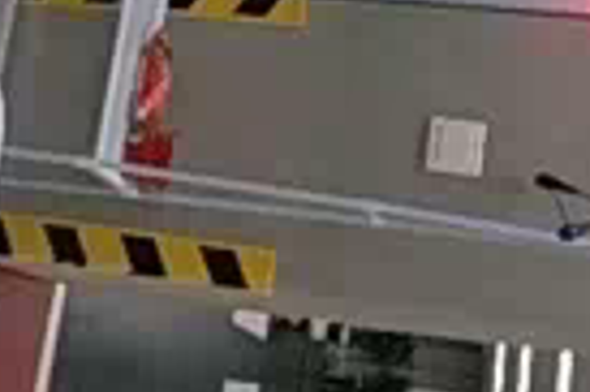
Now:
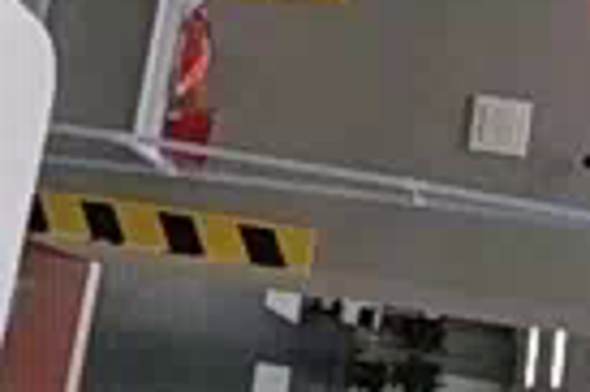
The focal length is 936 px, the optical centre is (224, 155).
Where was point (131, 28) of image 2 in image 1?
[91, 53]
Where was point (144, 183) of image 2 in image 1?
[107, 205]
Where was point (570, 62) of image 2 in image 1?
[522, 84]
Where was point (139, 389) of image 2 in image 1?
out of view
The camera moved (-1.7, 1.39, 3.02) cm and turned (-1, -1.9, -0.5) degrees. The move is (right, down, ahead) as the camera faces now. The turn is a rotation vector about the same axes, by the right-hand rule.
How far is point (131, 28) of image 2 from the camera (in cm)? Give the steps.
Same point in image 1: (91, 53)
Lens distortion: small
With the camera's turn undone = (91, 53) rotated by (1, 1.9, 0.5) degrees = (123, 36)
Disparity in x = 123 - 131 = -8 px, too small to triangulate
Depth ≈ 224.2 cm
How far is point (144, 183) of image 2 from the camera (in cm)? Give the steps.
Same point in image 1: (107, 205)
Lens distortion: small
With the camera's turn undone = (107, 205) rotated by (1, 1.9, 0.5) degrees = (138, 188)
Disparity in x = 138 - 144 = -6 px, too small to triangulate
Depth ≈ 213.7 cm
